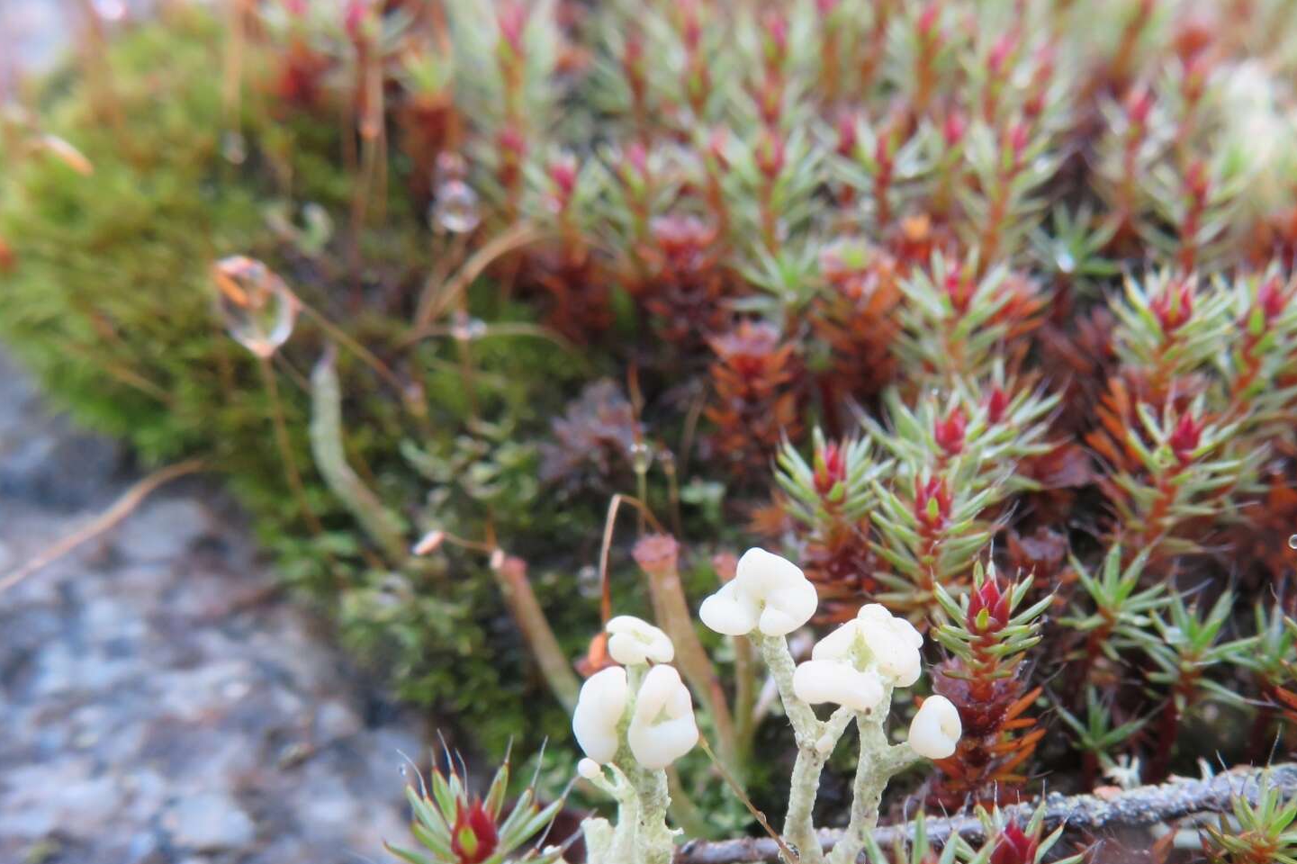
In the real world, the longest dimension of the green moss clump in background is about 2.1 in.
